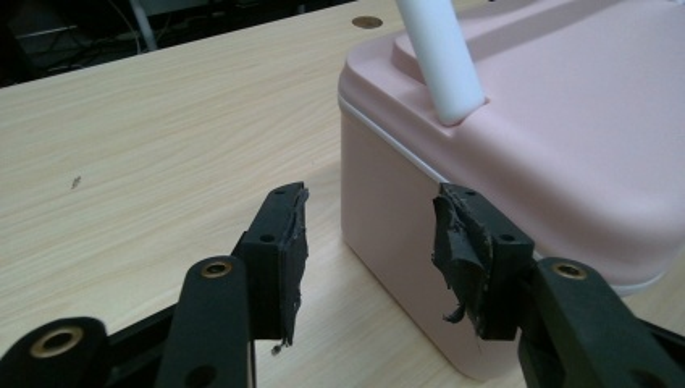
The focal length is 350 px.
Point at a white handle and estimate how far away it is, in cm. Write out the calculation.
Location: (440, 55)
Opposite edges: (418, 65), (467, 47)
Span in the image = √((467 − 418)² + (65 − 47)²) = 52 px
Physical span ≈ 1.8 cm
Depth = focal length × physical span / span in the image = 350 × 1.8 / 52 = 12.1 cm
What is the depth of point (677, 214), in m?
0.10
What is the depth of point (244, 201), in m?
0.30
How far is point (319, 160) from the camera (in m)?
0.34
